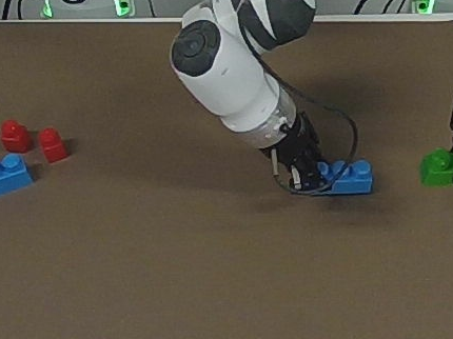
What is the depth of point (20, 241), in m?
0.96
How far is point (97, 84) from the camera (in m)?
1.14
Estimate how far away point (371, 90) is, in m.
1.14
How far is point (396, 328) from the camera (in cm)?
89.6
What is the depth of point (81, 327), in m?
0.89
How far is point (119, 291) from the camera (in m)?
0.92
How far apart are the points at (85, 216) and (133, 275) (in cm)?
12.9
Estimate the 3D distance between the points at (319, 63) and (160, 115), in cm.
30.3
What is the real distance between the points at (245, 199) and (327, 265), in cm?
16.6
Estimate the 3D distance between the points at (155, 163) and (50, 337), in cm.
30.7
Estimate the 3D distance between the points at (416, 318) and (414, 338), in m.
0.03
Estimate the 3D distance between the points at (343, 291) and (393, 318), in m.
0.08
